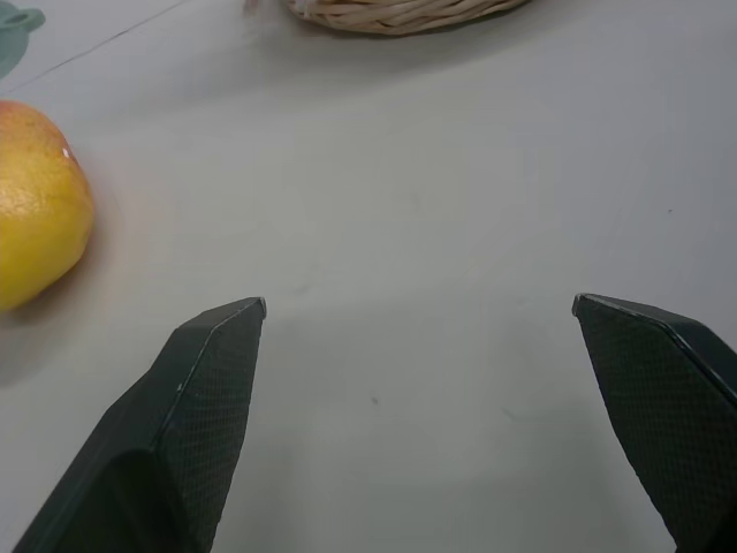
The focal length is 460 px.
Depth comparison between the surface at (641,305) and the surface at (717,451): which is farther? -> The surface at (641,305)
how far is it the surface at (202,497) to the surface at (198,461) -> About 0.6 cm
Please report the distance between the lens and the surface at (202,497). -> About 6.6 cm
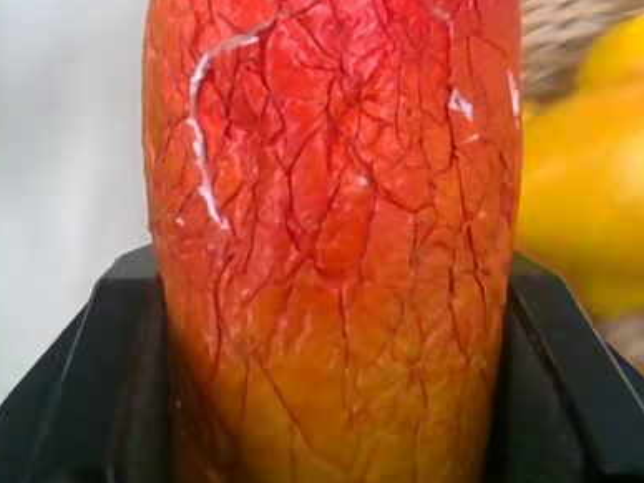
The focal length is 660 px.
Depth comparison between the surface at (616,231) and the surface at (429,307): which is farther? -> The surface at (616,231)
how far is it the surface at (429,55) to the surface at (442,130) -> About 0.7 cm
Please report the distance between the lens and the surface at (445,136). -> About 6.4 cm
